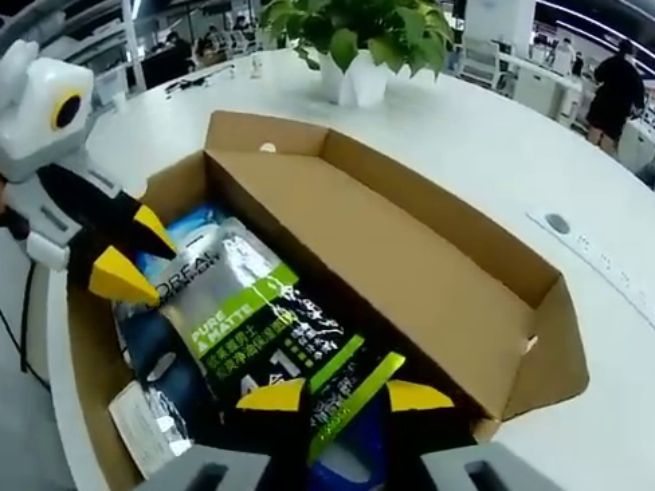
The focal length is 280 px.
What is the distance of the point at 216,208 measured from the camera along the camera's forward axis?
25.7 cm

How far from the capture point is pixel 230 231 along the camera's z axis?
0.626ft

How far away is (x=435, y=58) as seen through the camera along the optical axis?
0.404 m

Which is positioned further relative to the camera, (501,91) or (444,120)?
(501,91)

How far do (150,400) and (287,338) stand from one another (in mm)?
87

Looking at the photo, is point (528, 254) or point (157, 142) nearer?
point (528, 254)

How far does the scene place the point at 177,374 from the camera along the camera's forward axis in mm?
126

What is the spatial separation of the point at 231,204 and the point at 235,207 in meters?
0.010

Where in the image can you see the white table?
[611,344]

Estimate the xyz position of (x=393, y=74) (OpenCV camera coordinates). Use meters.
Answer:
(0.205, -0.556, 0.775)

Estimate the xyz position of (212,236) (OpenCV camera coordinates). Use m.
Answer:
(-0.082, -0.007, 0.191)

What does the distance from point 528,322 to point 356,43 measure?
446 millimetres

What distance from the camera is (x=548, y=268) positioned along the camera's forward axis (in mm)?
177

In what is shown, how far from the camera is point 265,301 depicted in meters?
0.146

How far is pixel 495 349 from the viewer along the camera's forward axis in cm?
12.1

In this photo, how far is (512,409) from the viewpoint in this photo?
0.265 feet

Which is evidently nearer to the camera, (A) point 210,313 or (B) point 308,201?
(A) point 210,313

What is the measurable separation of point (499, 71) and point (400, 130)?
9.404 ft
